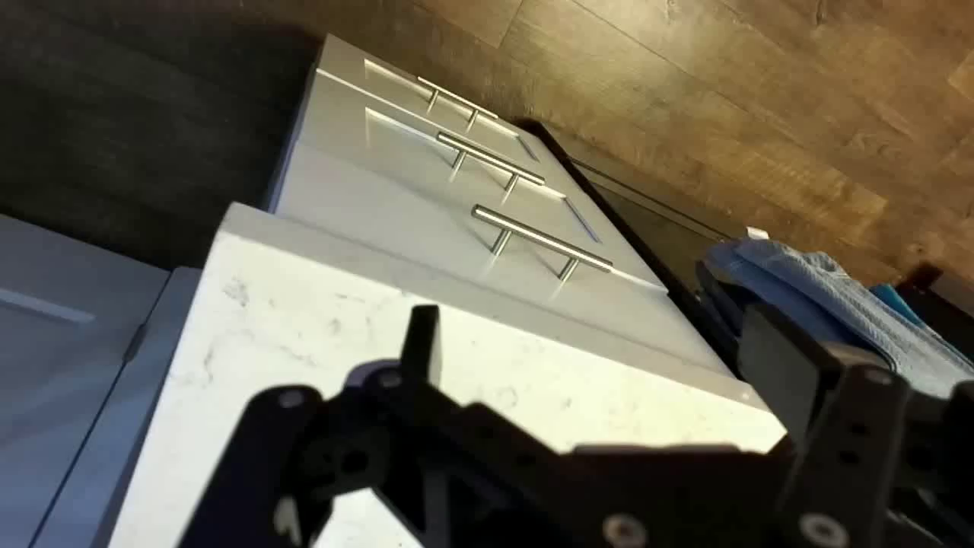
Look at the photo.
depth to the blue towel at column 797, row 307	29.4 inches
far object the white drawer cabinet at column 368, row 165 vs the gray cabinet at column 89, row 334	the gray cabinet
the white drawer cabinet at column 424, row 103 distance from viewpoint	36.9 inches
